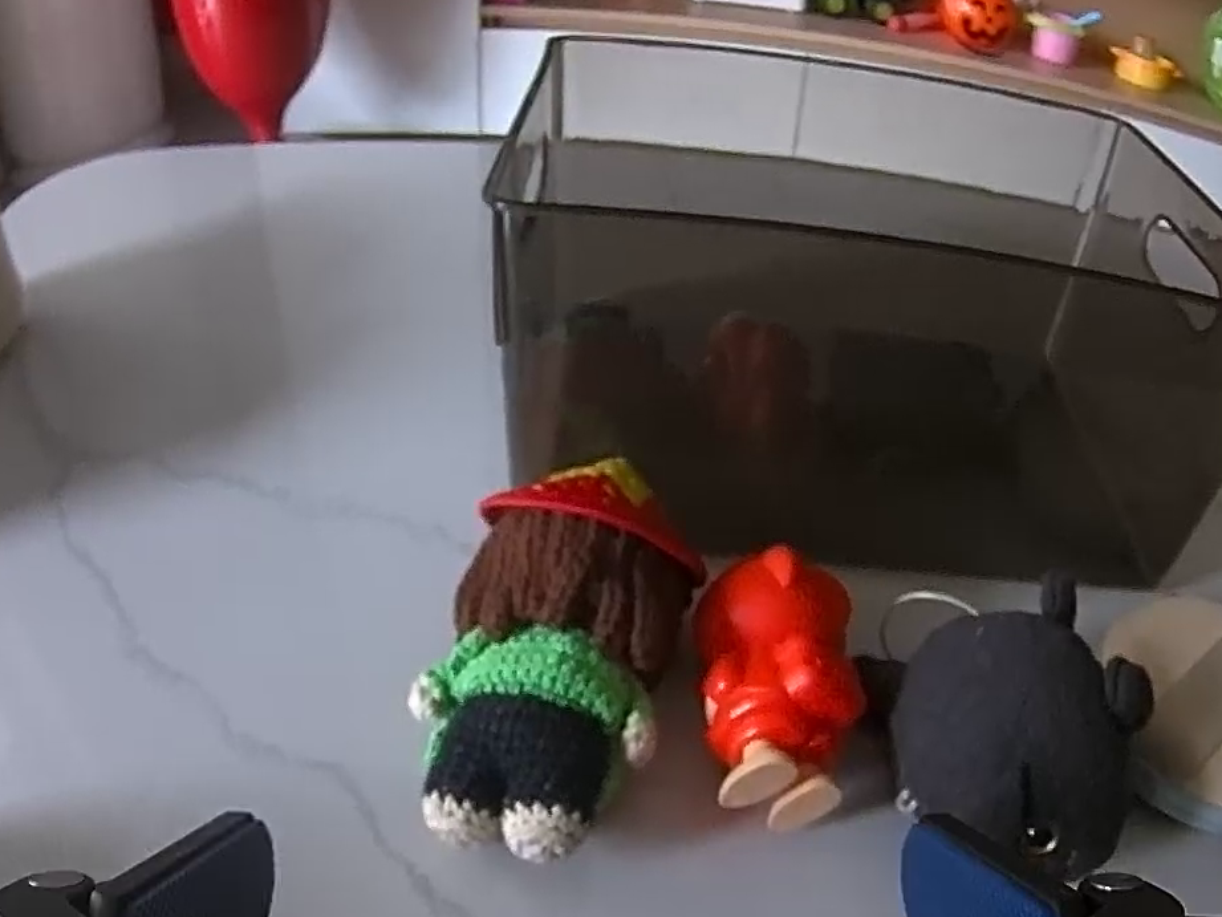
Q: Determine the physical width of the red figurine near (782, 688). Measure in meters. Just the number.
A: 0.047
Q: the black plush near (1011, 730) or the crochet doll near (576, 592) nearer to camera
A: black plush
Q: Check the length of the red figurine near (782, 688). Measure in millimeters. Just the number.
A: 86
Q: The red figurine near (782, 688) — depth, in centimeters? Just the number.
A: 28.3
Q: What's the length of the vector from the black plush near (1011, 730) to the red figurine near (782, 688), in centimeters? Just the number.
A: 6.8
